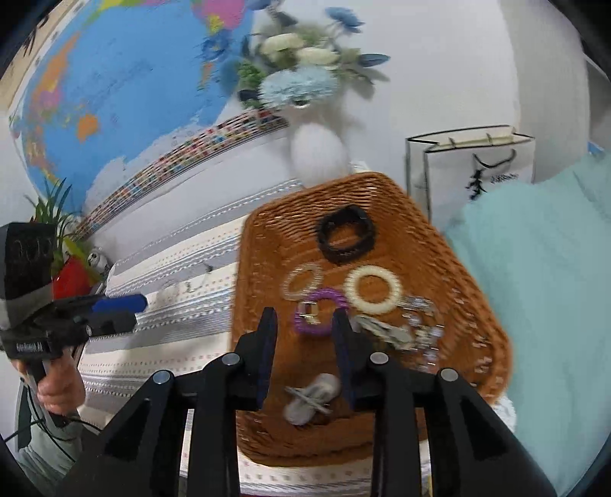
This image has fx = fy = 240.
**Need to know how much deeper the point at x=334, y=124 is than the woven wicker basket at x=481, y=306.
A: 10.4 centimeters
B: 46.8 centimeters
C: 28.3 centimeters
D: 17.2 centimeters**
C

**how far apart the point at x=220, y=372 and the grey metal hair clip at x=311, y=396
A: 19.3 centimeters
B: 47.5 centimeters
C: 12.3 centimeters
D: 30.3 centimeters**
C

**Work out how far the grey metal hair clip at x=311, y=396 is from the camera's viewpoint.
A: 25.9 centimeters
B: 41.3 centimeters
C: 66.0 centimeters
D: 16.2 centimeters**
D

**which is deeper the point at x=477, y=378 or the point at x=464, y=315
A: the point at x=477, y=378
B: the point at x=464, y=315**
B

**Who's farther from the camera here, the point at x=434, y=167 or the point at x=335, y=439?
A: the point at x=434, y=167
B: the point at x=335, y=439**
A

